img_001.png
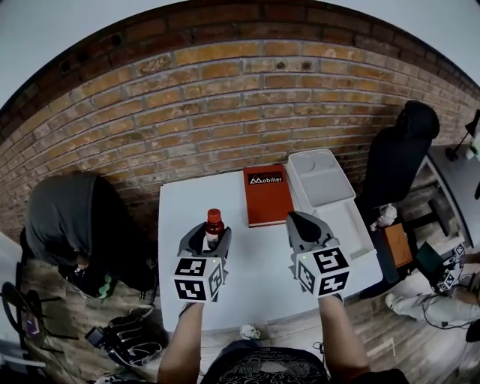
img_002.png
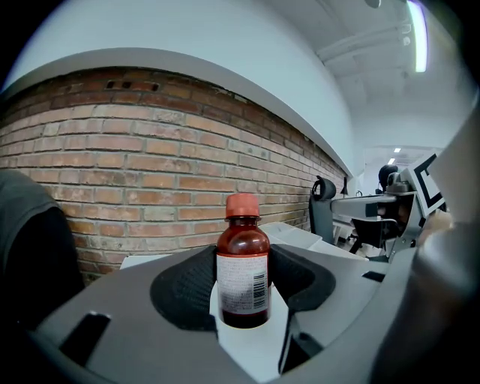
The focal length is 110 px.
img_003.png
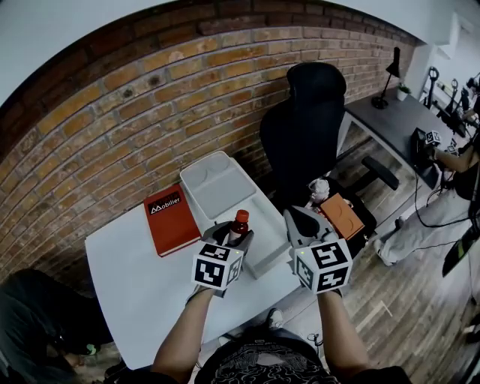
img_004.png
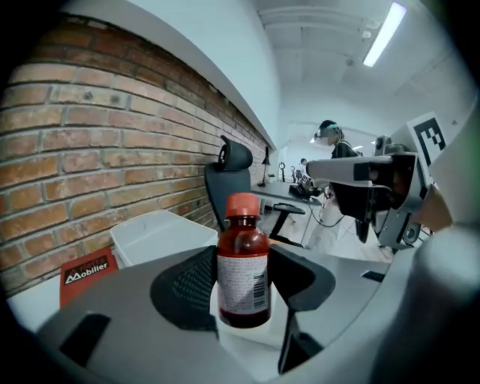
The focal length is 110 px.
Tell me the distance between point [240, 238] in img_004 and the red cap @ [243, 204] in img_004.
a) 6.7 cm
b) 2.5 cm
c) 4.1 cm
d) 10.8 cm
b) 2.5 cm
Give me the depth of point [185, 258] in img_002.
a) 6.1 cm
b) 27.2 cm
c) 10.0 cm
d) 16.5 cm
a) 6.1 cm
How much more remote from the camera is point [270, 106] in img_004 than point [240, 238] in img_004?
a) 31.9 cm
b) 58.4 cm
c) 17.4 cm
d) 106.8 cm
d) 106.8 cm
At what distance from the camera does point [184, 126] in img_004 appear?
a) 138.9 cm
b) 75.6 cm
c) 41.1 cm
c) 41.1 cm
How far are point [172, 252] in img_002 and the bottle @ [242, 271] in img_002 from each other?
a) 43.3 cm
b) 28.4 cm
a) 43.3 cm
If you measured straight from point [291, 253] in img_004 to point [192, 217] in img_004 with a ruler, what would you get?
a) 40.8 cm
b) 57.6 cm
b) 57.6 cm
